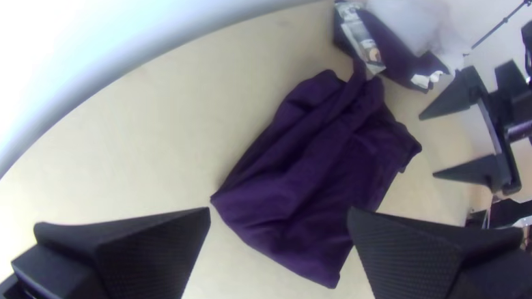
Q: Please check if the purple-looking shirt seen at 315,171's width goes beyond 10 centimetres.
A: yep
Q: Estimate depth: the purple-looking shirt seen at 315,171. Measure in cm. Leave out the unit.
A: 26.3
